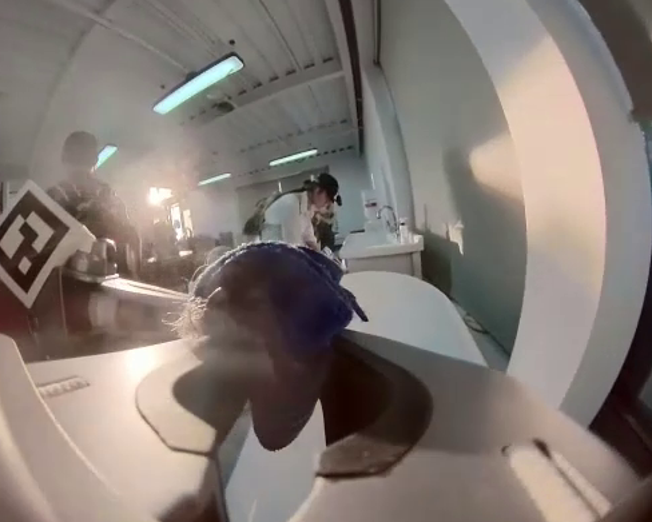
Seen from the camera, pixel <295, 222> lies at a depth of 1.5 m.
Checking the cloth at <265, 286> against pixel <271, 218>, the one with less depth is the cloth at <265, 286>.
Pixel <293, 54> lies at roughly 1.5 m from the camera.
The camera sees pixel <282, 82> at a depth of 1.8 m.
From the lens, pixel <132, 90> is about 1.1 m away.
As the crow flies, the cloth at <265, 286> to pixel <295, 222> is 1.4 m.
